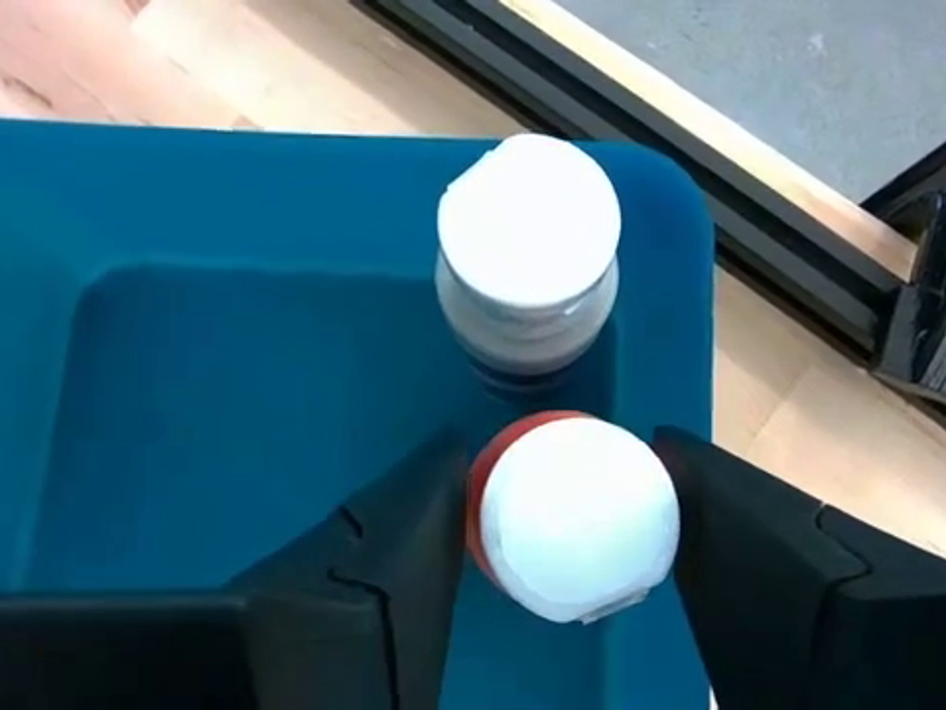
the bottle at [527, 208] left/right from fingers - 9mm to the left
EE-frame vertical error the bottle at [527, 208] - 42mm up
